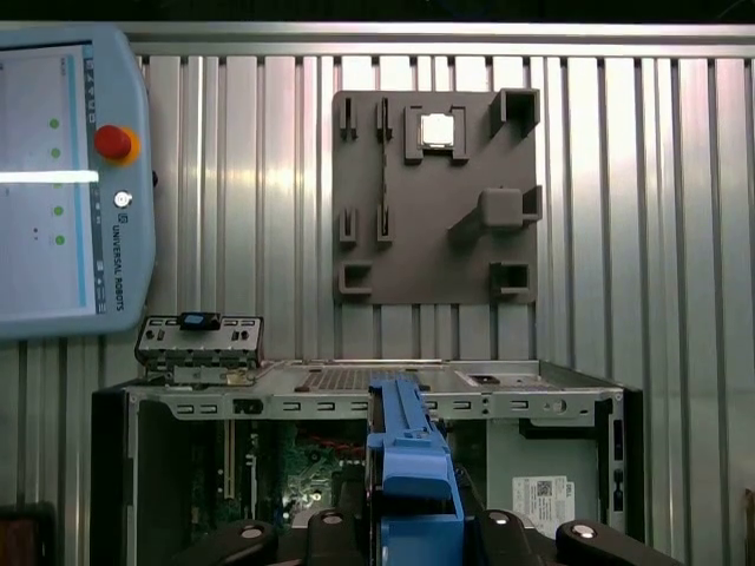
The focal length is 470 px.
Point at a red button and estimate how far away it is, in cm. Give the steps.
Pixel: (111, 140)
Endpoints: (113, 125), (113, 158)
Apparent size = 158 - 125 = 33 px
Real size: about 2.9 cm
Distance = focal length * real size / apparent size = 470 * 2.9 / 33 = 41.3 cm
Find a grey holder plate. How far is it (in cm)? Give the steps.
Pixel: (415, 177)
Endpoints: (435, 93), (438, 302)
Apparent size = sqrt((438 - 435)^2 + (302 - 93)^2) = 209 px
Real size: about 21.1 cm
Distance = focal length * real size / apparent size = 470 * 21.1 / 209 = 47.4 cm
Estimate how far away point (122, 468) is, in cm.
29.8
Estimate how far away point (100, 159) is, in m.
0.433
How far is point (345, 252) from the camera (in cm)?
46.3
